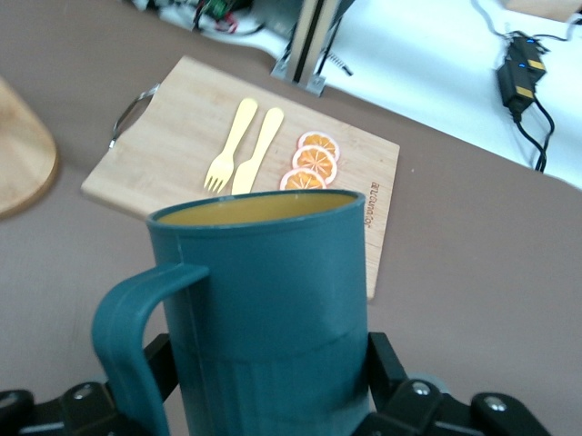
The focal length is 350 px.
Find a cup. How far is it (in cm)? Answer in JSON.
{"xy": [257, 279], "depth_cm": 9.9}
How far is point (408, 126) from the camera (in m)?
0.55
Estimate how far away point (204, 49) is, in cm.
52.2
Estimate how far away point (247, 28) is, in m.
0.59
